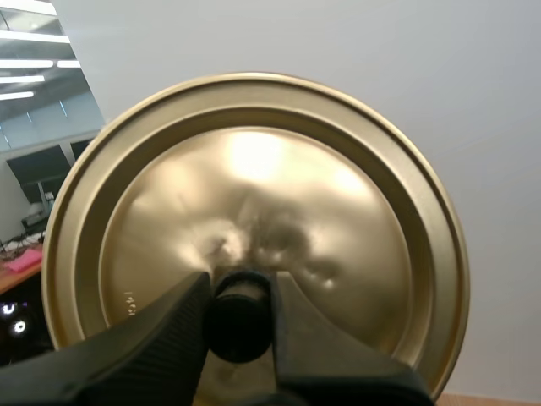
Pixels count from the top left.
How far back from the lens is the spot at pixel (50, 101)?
Along the camera's viewing axis, the spot at pixel (50, 101) is 307.9 cm out.
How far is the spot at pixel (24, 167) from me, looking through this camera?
The range from the camera to the spot at pixel (24, 167) is 291.5 cm.
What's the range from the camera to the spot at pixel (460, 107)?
From where the picture was taken, the spot at pixel (460, 107) is about 38.1 cm away.
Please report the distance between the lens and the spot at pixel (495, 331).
In this image, the depth of the spot at pixel (495, 331) is roughly 47.9 cm.
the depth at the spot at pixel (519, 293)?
The spot at pixel (519, 293) appears at a camera distance of 44.7 cm.
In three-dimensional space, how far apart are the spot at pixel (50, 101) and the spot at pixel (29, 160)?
In the real scene, the spot at pixel (50, 101) and the spot at pixel (29, 160) are separated by 60.5 cm, point to point.
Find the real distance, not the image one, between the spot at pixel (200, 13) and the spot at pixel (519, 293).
Taking depth into account, the spot at pixel (200, 13) and the spot at pixel (519, 293) are 57.8 cm apart.
